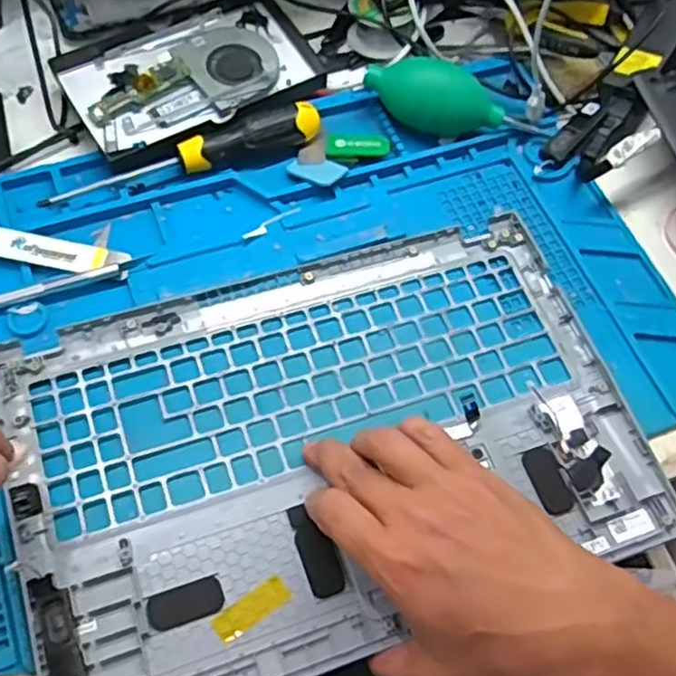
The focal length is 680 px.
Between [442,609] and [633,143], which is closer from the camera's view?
[442,609]

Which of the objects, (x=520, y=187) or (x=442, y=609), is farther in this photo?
(x=520, y=187)

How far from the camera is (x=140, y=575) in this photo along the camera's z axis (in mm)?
358

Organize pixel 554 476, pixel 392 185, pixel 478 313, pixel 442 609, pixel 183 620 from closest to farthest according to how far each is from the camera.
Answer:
1. pixel 442 609
2. pixel 183 620
3. pixel 554 476
4. pixel 478 313
5. pixel 392 185

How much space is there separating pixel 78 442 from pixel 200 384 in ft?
0.257

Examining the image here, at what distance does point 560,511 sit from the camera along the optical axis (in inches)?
15.45

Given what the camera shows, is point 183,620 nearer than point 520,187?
Yes

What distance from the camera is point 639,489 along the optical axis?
405 mm

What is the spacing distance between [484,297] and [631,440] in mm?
129

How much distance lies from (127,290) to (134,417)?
0.088m

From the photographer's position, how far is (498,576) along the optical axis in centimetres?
29.9

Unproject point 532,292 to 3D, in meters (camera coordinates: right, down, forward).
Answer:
(0.132, -0.030, 0.469)

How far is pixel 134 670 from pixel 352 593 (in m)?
0.119

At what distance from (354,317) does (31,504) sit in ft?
0.734

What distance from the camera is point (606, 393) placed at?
1.415ft

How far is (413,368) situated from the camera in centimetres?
43.4

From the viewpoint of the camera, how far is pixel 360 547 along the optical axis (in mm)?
319

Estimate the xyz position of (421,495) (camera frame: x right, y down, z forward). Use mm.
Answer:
(40, 77, 328)

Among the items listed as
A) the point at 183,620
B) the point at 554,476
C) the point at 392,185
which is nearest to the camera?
the point at 183,620

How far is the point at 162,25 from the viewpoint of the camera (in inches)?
20.82

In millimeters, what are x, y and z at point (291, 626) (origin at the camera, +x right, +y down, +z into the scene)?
(-25, 153, 353)

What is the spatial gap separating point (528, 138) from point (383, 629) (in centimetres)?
37.5

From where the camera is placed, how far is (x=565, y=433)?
418mm
